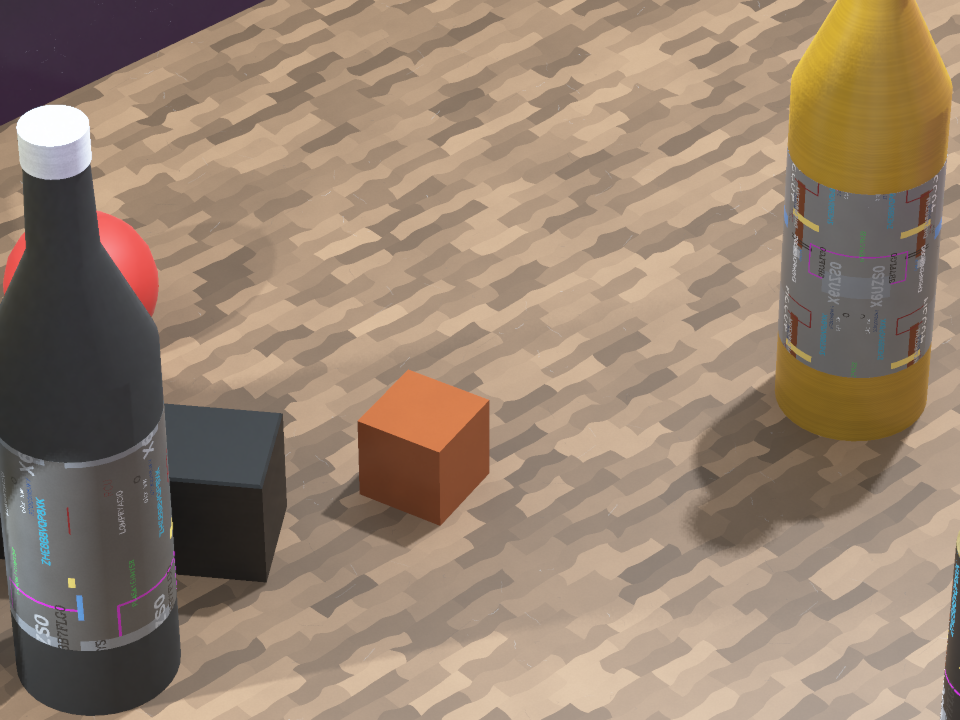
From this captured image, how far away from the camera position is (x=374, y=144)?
2181mm

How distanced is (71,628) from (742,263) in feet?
1.536

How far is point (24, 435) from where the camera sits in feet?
5.692

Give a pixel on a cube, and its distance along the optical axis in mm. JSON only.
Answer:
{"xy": [424, 447], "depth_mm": 1908}

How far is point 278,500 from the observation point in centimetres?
191.5

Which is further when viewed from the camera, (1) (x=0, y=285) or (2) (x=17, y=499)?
(1) (x=0, y=285)

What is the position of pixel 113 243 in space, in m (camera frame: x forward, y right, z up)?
(1.999, -0.182, 0.058)

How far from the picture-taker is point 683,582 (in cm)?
190.0

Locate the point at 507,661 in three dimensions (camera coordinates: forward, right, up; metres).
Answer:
(1.858, 0.013, -0.139)

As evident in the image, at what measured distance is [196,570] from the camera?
1901 mm

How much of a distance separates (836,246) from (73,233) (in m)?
0.405

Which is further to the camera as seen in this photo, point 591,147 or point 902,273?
point 591,147

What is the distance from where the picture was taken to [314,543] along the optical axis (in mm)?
1924

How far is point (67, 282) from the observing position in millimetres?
1702

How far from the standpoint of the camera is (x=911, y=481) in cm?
195.8

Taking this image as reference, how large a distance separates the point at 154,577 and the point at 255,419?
0.424 feet

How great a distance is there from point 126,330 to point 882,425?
43.5 cm

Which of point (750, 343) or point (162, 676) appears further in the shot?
point (750, 343)
